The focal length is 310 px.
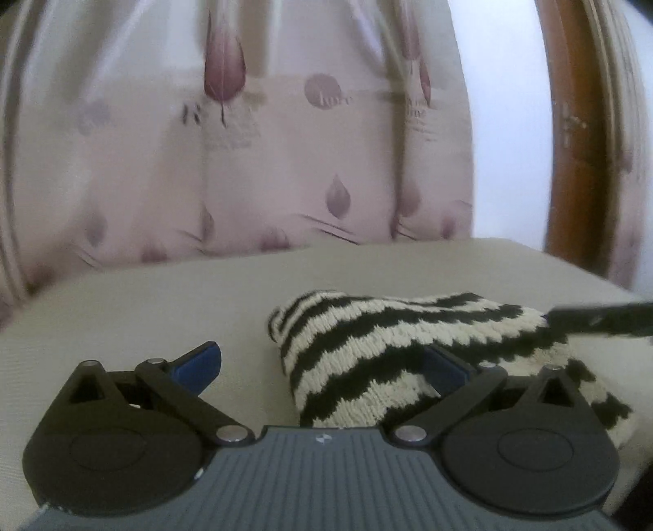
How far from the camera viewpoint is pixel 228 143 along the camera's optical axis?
47.9 cm

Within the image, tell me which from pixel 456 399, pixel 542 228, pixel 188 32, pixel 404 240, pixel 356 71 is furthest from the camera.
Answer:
pixel 542 228

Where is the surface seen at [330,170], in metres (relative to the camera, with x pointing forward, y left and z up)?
(0.600, -0.018, 0.211)

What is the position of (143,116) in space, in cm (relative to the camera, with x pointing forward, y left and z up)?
(45.4, 34.4, 30.2)

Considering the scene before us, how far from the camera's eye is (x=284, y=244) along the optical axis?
623mm

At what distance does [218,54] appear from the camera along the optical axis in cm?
39.1

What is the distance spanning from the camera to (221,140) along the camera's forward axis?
46.9 cm

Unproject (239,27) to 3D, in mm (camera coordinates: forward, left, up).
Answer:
(391, 145, 433)

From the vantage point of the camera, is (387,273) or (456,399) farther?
(387,273)

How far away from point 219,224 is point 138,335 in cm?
29.5

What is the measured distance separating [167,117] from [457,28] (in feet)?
2.429

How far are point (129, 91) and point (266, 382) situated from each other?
1.898ft

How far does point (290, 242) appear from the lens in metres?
0.627

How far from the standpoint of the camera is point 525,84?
2.128 ft

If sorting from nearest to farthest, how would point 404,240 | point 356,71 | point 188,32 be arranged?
point 188,32
point 356,71
point 404,240

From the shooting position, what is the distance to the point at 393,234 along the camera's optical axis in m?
0.692

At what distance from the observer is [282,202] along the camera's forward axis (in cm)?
58.9

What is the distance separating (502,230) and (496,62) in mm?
513

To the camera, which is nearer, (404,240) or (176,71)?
(176,71)

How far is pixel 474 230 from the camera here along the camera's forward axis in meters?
0.770

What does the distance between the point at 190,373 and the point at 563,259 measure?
4.377ft

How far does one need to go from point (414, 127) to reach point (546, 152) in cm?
60.2

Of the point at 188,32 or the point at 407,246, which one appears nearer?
the point at 188,32
